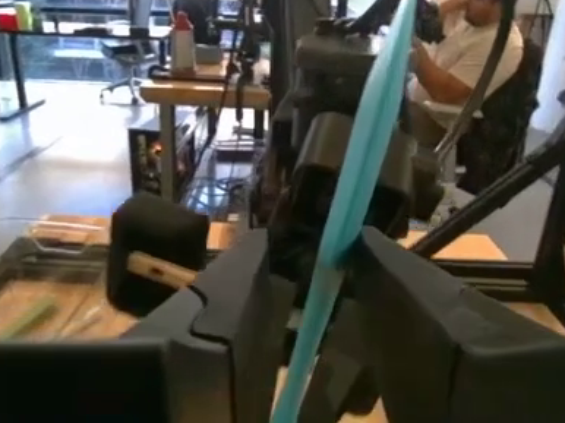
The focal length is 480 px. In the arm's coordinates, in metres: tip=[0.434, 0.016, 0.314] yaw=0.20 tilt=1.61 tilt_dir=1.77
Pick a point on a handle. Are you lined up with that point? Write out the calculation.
Handle: at (362, 148)
Where the gripper would land, going straight down: (308, 290)
Gap right in the picture ≈ 0.008 m
Gap up in the picture ≈ -0.008 m (as if seen from straight overhead; perspective puts the point's pixel above the landing spot)
Picture right, in the arm's axes = (cos(yaw), sin(yaw)) = (cos(0.20), sin(0.20)) = (0.980, 0.199)
Picture up, in the arm's axes = (-sin(yaw), cos(yaw)) = (-0.199, 0.980)
Move = gap right · picture right + gap up · picture up = 0.008 · (0.980, 0.199) + (-0.008) · (-0.199, 0.980) = (0.009, -0.006) m
Target = tip + move = (0.434, 0.016) + (0.009, -0.006) = (0.443, 0.010) m
Distance to move = √(0.009² + (-0.006)²) = 0.011 m
Lined up (within 0.02 m)? 0.011 < 0.02, so yes
